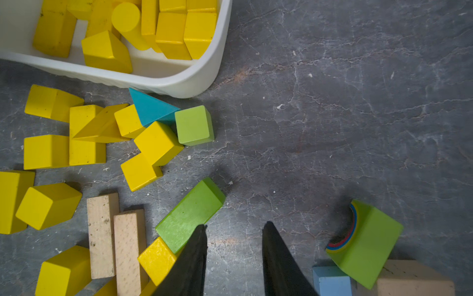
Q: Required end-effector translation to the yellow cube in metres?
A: Left 0.069 meters, down 0.066 meters, forward 0.027 meters.
